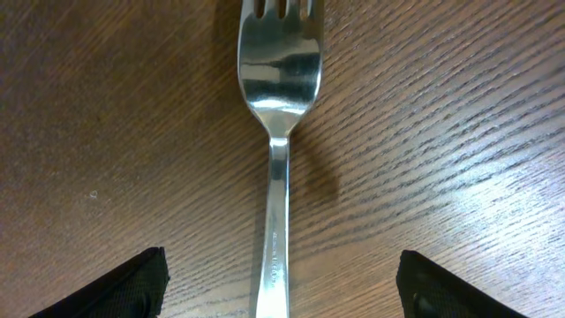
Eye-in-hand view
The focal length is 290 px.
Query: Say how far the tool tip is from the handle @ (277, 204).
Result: Approximately 2.8 cm.
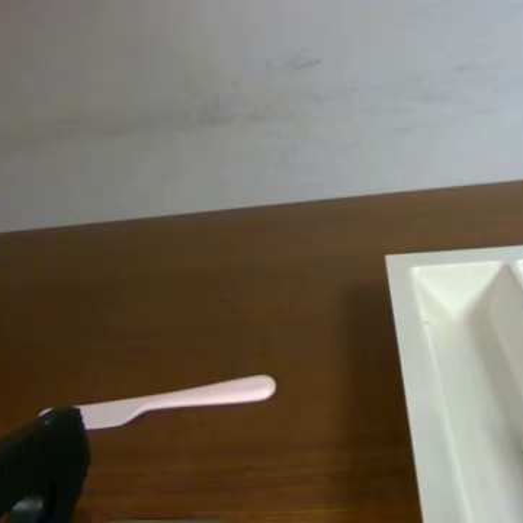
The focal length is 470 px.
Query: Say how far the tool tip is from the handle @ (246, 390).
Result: Approximately 24.8 cm.
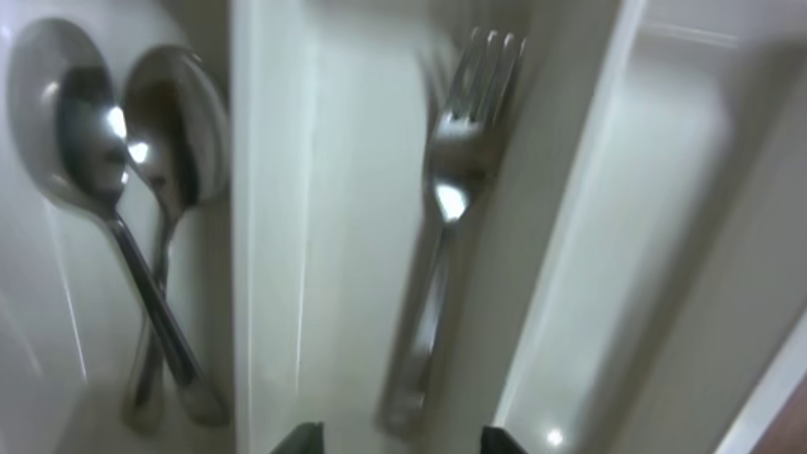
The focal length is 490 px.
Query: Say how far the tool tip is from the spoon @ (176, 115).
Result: Approximately 14.2 cm.
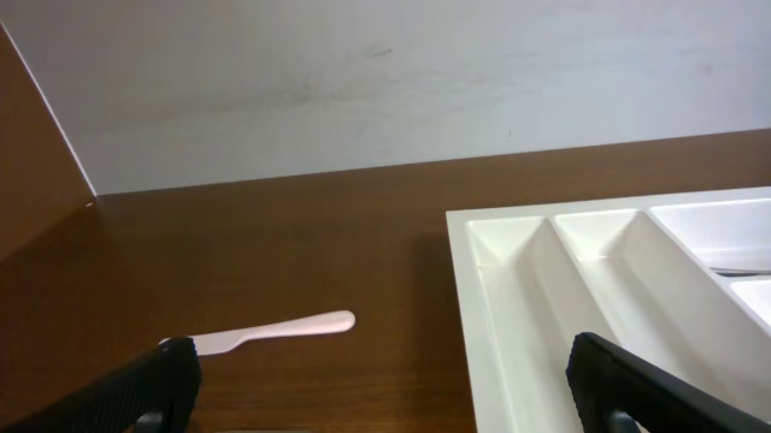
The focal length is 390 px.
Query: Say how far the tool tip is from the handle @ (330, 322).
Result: Approximately 24.8 cm.
